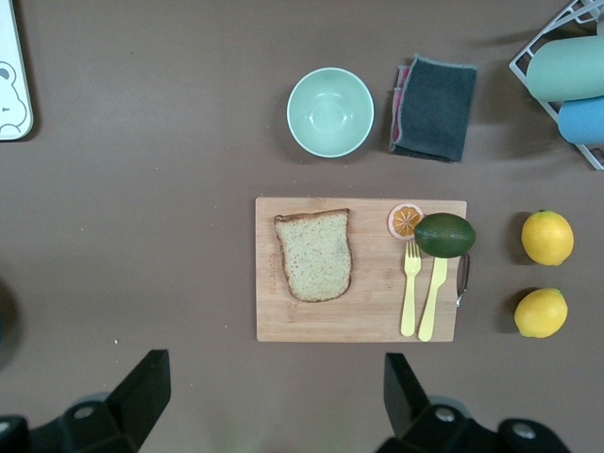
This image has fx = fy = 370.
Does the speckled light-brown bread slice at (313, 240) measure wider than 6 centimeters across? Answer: yes
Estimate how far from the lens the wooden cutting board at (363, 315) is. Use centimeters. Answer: 59.9 centimeters
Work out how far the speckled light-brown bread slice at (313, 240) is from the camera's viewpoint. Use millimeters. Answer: 557 millimeters
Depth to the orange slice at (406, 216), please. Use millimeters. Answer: 567 millimeters
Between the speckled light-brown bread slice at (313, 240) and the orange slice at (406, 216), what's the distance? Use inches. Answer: 5.8 inches
